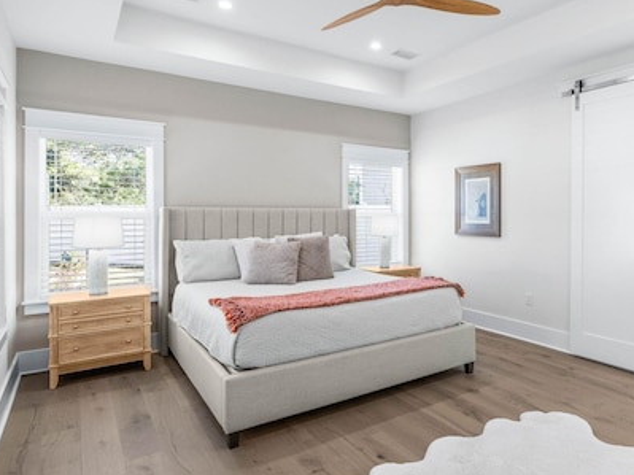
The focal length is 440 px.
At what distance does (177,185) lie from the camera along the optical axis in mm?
4513

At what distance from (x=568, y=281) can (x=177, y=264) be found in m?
3.62

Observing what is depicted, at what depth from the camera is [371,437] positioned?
2.57 metres

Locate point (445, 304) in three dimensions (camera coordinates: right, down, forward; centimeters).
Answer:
(103, 53, 340)

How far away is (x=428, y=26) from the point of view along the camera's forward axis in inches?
146

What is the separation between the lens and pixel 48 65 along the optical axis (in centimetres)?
402

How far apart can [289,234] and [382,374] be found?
2212mm

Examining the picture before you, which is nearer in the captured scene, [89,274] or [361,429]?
[361,429]

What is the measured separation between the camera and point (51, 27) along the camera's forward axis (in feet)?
11.5

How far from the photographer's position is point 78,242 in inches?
148

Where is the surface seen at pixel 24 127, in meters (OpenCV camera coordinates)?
(-2.31, -0.90, 3.95)

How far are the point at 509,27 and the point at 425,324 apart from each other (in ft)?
8.80

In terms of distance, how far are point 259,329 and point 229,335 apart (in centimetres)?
18

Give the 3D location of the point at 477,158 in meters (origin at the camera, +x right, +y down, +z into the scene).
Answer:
(1.83, -0.90, 4.74)

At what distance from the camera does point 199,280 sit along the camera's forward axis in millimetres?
4188

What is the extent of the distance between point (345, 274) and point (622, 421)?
2.63 meters

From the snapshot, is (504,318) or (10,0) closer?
(10,0)

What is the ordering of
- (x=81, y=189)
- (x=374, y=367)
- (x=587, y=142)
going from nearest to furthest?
(x=374, y=367) < (x=587, y=142) < (x=81, y=189)

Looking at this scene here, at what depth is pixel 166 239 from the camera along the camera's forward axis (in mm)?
4328

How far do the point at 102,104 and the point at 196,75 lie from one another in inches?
33.4

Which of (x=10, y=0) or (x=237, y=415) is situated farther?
(x=10, y=0)

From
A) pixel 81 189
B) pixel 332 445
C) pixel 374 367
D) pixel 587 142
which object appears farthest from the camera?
pixel 81 189

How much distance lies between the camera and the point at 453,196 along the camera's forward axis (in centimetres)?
511
